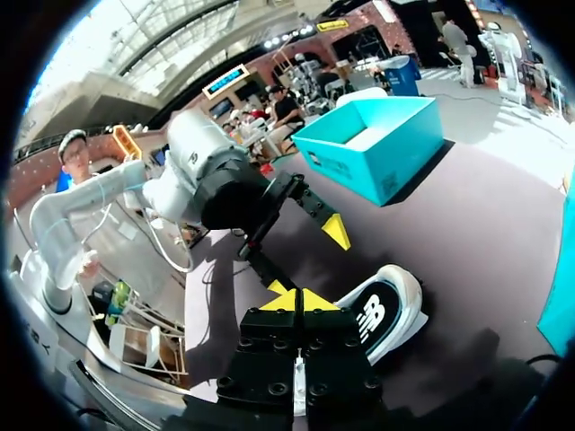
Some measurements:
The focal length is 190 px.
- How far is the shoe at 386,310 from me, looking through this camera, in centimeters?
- 17.3 cm
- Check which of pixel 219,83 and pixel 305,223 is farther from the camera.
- Pixel 219,83
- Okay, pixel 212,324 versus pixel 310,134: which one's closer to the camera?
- Pixel 212,324
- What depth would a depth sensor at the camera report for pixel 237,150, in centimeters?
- 24.9 cm
